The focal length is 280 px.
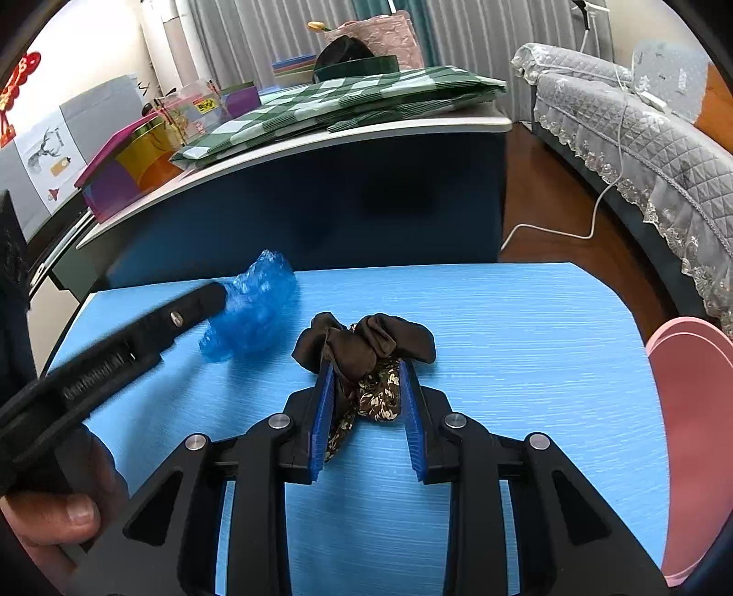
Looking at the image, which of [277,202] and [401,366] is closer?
[401,366]

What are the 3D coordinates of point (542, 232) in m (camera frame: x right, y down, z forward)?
(0.484, -0.188, 0.648)

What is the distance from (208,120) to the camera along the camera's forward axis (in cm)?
21.2

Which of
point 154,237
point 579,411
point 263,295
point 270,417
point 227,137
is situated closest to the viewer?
point 270,417

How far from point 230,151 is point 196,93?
0.423 ft

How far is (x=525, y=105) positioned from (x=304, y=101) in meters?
1.899

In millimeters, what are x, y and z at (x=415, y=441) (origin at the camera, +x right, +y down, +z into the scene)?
(15, 42, 75)

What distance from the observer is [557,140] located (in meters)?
0.858

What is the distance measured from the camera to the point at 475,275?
17.9 cm

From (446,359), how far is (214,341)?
132 mm

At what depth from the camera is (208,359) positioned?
147 mm

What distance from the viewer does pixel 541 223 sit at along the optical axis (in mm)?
674

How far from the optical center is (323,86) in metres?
0.310

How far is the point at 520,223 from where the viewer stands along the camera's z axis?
27.16 inches

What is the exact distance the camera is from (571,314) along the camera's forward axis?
143 mm

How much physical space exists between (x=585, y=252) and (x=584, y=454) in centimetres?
69.5

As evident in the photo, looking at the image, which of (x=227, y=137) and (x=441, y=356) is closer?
(x=441, y=356)

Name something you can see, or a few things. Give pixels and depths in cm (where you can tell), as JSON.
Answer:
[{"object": "green checked cloth", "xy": [344, 106], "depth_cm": 14.0}, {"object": "pink round container", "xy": [692, 413]}, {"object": "grey quilted sofa", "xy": [642, 138]}]
